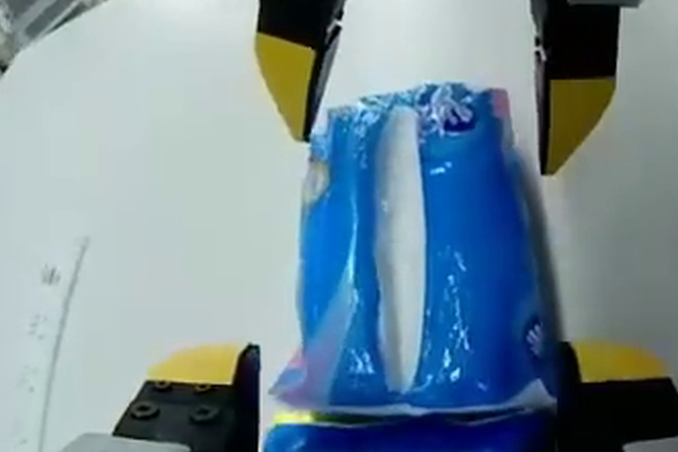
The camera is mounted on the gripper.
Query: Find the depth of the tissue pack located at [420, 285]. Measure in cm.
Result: Roughly 13.0cm
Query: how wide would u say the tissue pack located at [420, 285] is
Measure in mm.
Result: Roughly 82mm
